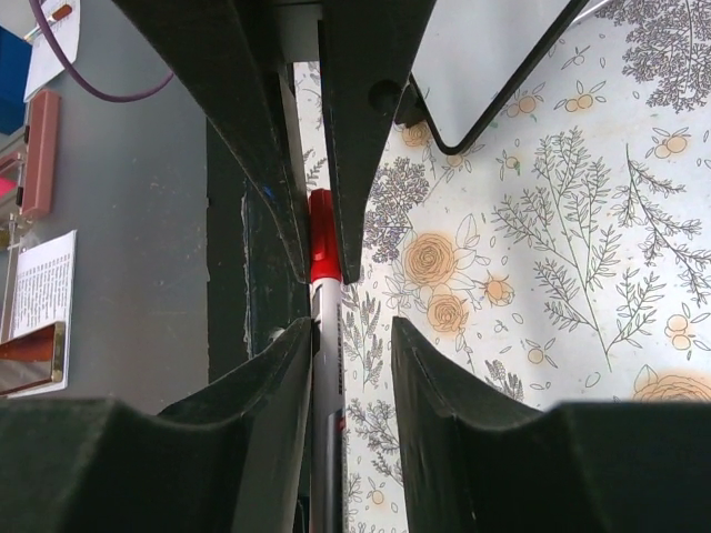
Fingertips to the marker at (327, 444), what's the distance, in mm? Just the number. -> 42
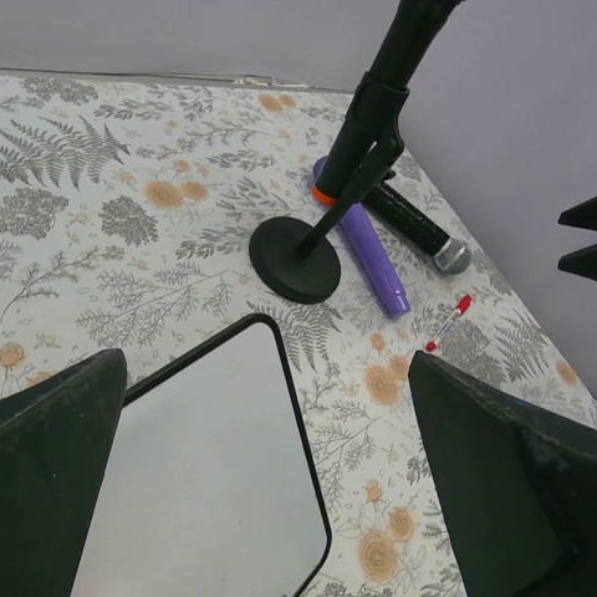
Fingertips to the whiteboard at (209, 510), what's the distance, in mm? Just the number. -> 171
